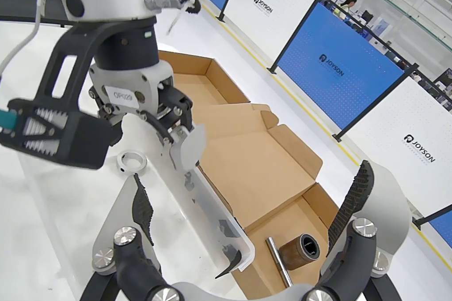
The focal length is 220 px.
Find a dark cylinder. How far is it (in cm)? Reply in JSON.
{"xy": [301, 250], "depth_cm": 38.4}
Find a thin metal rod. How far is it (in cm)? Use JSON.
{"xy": [270, 242], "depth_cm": 43.1}
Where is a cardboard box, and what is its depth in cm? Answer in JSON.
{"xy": [256, 165], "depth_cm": 49.3}
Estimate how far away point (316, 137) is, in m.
2.45
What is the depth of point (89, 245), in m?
0.29
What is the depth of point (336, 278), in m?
0.07
